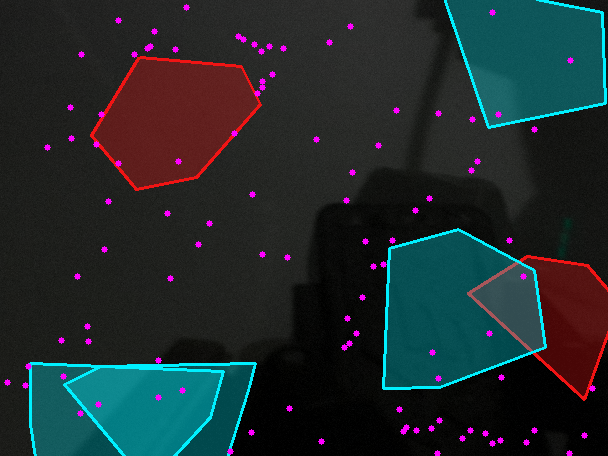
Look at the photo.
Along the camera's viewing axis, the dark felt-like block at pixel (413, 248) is 16.2 centimeters out.
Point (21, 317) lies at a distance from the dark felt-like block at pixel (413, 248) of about 31.7 centimeters.
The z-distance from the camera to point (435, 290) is 15.4 centimeters.
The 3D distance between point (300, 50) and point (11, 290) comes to 24.6 centimeters.
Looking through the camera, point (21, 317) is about 39.8 centimeters away.
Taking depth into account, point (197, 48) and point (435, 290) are 33.9 centimeters apart.
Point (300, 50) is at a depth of 43.4 centimeters.
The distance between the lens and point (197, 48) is 44.5 centimeters.
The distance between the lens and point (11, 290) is 40.5 centimeters.
